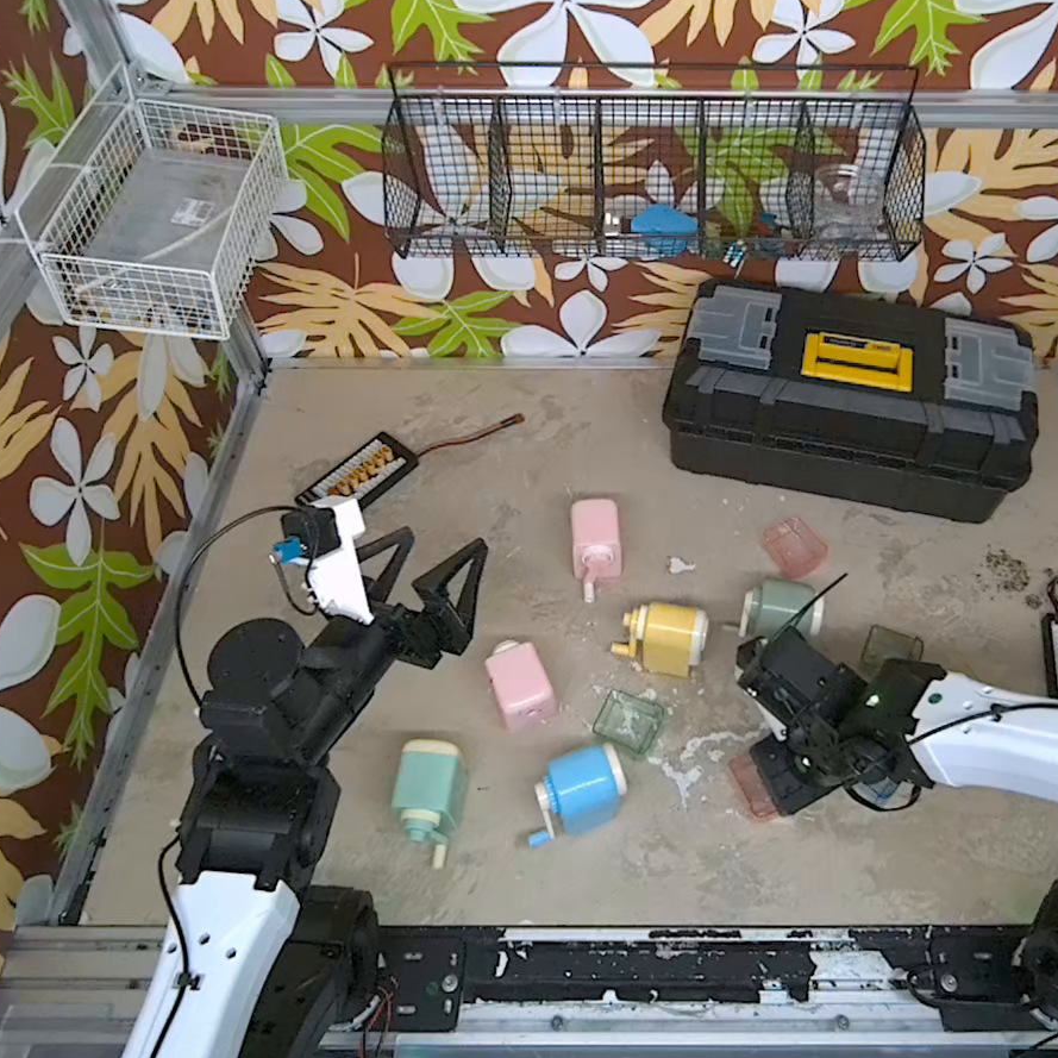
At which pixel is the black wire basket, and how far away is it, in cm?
(715, 164), 99.2 cm
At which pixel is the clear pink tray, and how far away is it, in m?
(796, 551), 1.035 m
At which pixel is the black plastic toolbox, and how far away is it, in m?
(896, 402), 0.954 m
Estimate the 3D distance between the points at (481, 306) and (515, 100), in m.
0.338
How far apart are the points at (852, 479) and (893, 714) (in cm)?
41.6
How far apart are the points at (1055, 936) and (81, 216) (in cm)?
103.3
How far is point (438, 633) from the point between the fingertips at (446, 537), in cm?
9.3
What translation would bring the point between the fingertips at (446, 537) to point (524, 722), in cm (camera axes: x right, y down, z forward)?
4.7, 19.8, 14.3
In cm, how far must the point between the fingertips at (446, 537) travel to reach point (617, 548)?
28.3
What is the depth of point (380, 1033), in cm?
73.1
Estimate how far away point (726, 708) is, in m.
0.920
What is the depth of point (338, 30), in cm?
90.2
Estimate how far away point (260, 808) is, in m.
0.553
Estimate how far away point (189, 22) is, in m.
0.894
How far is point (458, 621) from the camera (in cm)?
65.4
